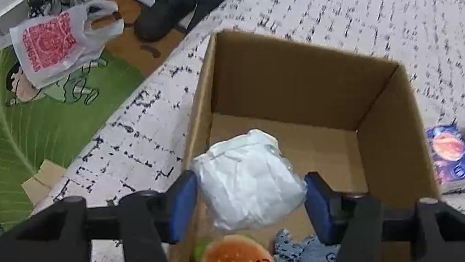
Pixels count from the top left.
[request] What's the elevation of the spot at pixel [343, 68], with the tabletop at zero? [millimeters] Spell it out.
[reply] Seventy-one millimetres.
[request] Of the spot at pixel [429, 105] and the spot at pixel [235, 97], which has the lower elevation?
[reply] The spot at pixel [429, 105].
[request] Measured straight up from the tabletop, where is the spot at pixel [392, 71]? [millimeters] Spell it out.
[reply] Seventy-nine millimetres.
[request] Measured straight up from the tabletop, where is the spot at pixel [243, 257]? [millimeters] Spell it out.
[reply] Twenty-six millimetres.
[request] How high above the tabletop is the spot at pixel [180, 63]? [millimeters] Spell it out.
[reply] Zero millimetres.
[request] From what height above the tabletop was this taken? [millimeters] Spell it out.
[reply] Two hundred forty-four millimetres.
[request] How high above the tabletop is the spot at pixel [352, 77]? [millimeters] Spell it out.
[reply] Sixty-four millimetres.
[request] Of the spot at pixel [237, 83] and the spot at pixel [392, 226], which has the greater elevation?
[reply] The spot at pixel [392, 226].
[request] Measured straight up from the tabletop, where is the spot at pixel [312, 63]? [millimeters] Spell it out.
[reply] Seventy-one millimetres.
